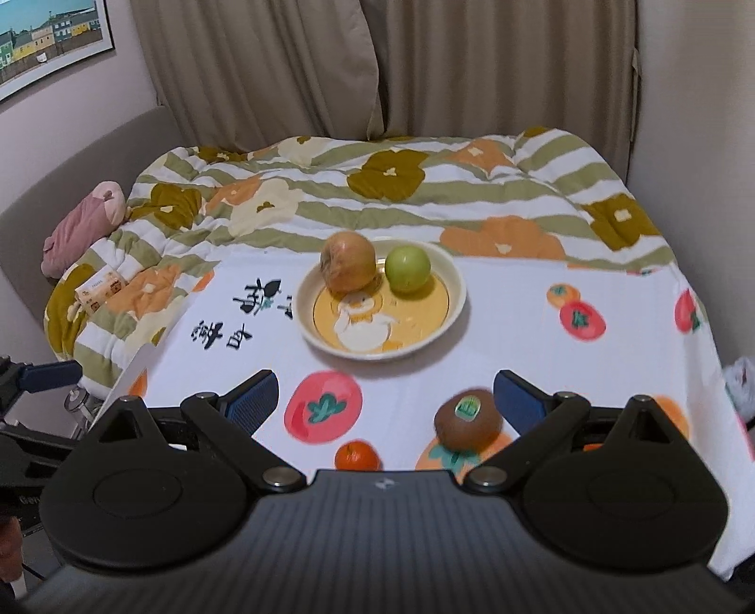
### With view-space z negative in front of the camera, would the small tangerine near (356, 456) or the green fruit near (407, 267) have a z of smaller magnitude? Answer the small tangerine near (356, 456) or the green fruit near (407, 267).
the small tangerine

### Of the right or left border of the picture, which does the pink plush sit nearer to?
left

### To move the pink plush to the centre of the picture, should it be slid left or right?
right

